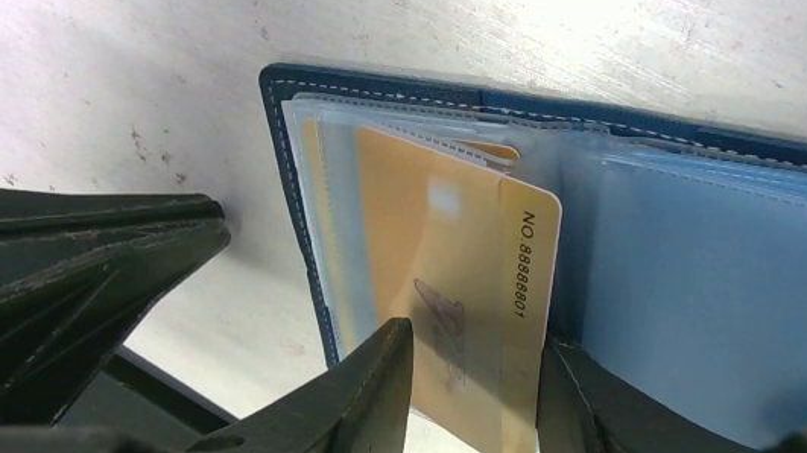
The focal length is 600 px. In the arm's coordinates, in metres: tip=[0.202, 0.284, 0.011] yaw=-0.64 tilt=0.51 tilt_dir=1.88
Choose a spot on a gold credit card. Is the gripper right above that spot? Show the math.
Gold credit card: at (461, 236)
Spot straight below the gripper: (471, 331)
Error right in the image ≈ 0.001 m
Error up in the image ≈ 0.031 m
Image right, in the arm's axes = (cos(yaw), sin(yaw)) = (cos(-0.64), sin(-0.64)) = (0.802, -0.597)
Image up, in the arm's axes = (-sin(yaw), cos(yaw)) = (0.597, 0.802)
Move = error right × image right + error up × image up = 0.001 × (0.802, -0.597) + 0.031 × (0.597, 0.802) = (0.019, 0.024) m
New position = tip + move = (0.202, 0.284) + (0.019, 0.024) = (0.221, 0.308) m
Length of the move = √(0.019² + 0.024²) = 0.031 m
Lined up (within 0.02 m)? 0.031 ≥ 0.02, so no
